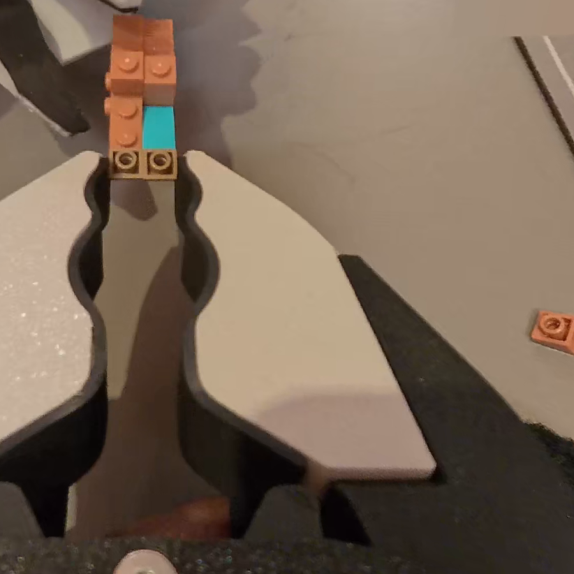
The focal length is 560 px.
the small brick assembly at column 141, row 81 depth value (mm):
124
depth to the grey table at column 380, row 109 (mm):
204
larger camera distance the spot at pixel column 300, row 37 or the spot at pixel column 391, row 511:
spot at pixel column 300, row 37
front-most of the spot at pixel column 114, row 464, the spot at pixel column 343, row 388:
spot at pixel column 343, row 388
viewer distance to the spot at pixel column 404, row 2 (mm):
224
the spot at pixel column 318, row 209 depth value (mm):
193
